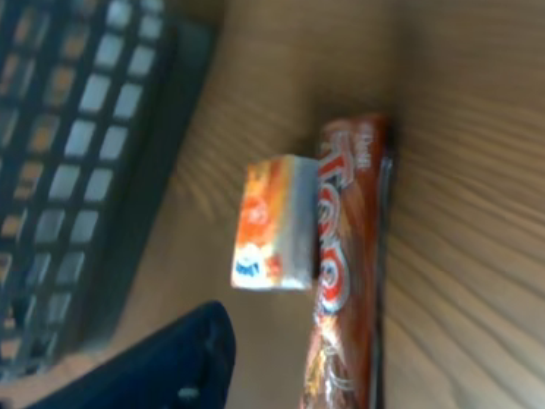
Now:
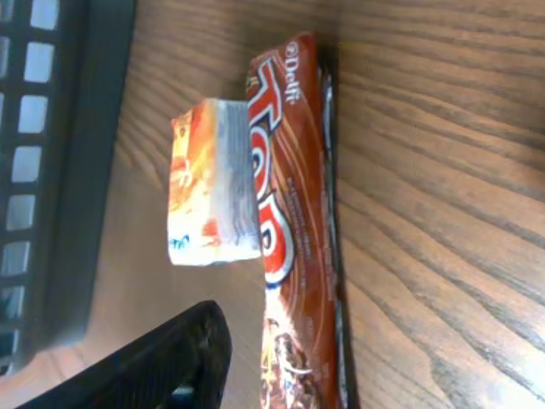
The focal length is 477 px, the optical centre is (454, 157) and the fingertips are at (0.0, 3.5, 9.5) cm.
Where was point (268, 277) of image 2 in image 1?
[327, 305]
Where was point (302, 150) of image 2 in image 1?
[366, 208]
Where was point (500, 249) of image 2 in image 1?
[520, 303]
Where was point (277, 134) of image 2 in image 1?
[347, 192]
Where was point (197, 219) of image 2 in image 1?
[267, 251]
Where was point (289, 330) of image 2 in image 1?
[339, 351]
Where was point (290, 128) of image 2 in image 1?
[359, 190]
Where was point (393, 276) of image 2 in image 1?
[427, 315]
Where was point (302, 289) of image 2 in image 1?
[353, 318]
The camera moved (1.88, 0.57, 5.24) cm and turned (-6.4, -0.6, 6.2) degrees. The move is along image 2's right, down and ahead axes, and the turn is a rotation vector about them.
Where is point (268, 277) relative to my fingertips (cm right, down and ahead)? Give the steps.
In image 1: (327, 305)
Lens distortion: small
With the camera's turn undone = (327, 305) rotated by (6.4, 0.6, -6.2) degrees = (349, 260)
Shift in x = 349 - 268 = 81 px
Pixels from centre = 349 - 454 = -105 px
Depth = (focal length * move right - pixels from centre * move ahead) / shift = (477 * 1.88 - (-105) * 5.24) / 81 = (896.76 - (-550.2)) / 81 = 1446.96 / 81 = 17.9 cm
Right of the camera = (x - centre x) * depth / focal length = (268 - 454) * 17.9 / 477 = -7.0 cm
Down from the camera = (y - centre y) * depth / focal length = (277 - 157) * 17.9 / 477 = 4.5 cm
Offset = (right, down, depth) - fingertips = (-7.0, 4.5, 17.9) - (0.0, 3.5, 9.5) = (-7.0, 1.0, 8.4) cm
Between the fingers? no
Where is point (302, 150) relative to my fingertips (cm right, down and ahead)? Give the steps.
In image 1: (366, 208)
Lens distortion: small
With the camera's turn undone = (366, 208) rotated by (6.4, 0.6, -6.2) degrees = (375, 163)
Shift in x = 375 - 302 = 73 px
Pixels from centre = 375 - 454 = -79 px
Depth = (focal length * move right - pixels from centre * move ahead) / shift = (477 * 1.88 - (-79) * 5.24) / 73 = (896.76 - (-413.96)) / 73 = 1310.72 / 73 = 18.0 cm
Right of the camera = (x - centre x) * depth / focal length = (302 - 454) * 18.0 / 477 = -5.7 cm
Down from the camera = (y - centre y) * depth / focal length = (150 - 157) * 18.0 / 477 = -0.3 cm
Offset = (right, down, depth) - fingertips = (-5.7, -0.3, 18.0) - (0.0, 3.5, 9.5) = (-5.7, -3.8, 8.5) cm
Between the fingers? no
